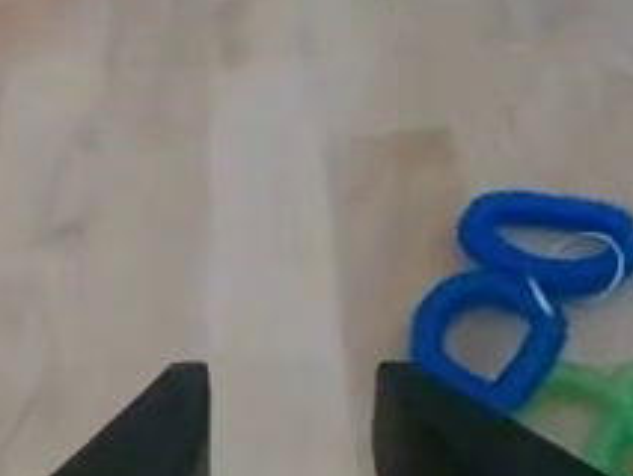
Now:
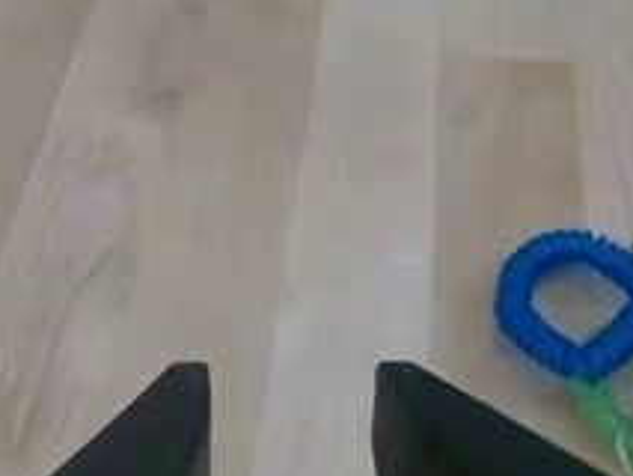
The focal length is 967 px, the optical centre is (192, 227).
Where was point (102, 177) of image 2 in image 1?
[19, 319]
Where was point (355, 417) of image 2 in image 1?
out of view
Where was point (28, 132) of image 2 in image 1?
out of view
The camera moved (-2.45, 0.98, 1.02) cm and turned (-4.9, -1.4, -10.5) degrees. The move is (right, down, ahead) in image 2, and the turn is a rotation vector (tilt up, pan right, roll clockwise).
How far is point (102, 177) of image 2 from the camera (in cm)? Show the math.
In image 1: (19, 319)
Lens distortion: small
Without the rotation = (19, 319) rotated by (4.9, 1.4, 10.5) degrees = (37, 206)
Shift in x = 37 - 102 = -65 px
Pixels from centre = 37 - 192 = -155 px
Depth = (focal length * move right - pixels from centre * move ahead) / shift = (967 * (-2.45) - (-155) * 1.02) / (-65) = (-2369.15 - (-158.1)) / (-65) = -2211.05 / (-65) = 34.0 cm
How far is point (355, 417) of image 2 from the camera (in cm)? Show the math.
In image 1: out of view, so can't triangulate
Estimated depth ≈ 27.2 cm
